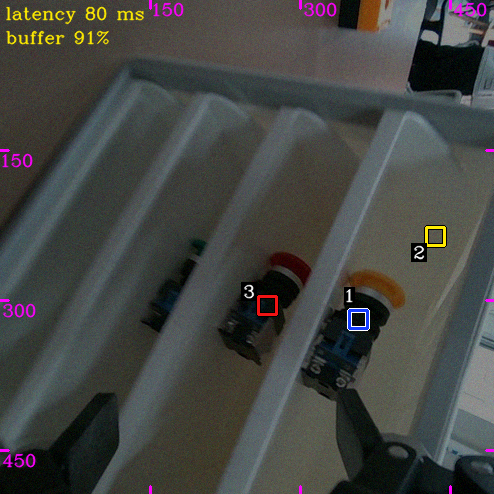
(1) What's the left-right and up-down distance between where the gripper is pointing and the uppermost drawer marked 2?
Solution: Right: 12.8 centimetres; up: 6.4 centimetres
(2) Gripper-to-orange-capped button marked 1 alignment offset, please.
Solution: Right: 6.5 centimetres; up: 2.2 centimetres
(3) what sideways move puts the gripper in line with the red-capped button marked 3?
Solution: Right: 1.8 centimetres
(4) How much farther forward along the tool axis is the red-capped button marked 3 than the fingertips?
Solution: 6.9 centimetres
